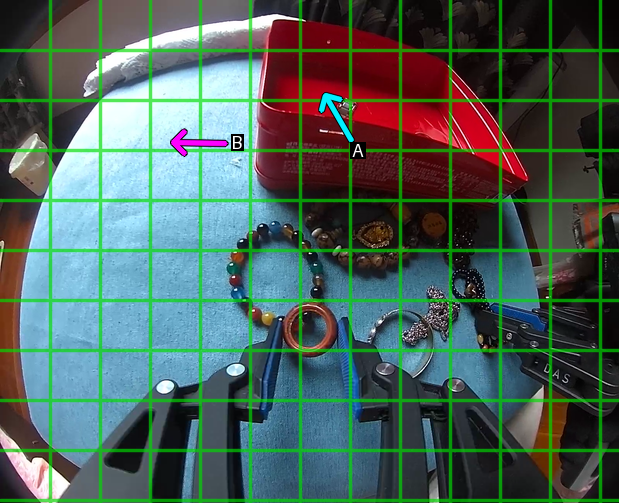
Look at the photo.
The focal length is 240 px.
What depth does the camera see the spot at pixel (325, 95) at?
It's roughly 21.4 centimeters from the lens.

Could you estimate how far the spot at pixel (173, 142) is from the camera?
I'd say 16.2 centimeters.

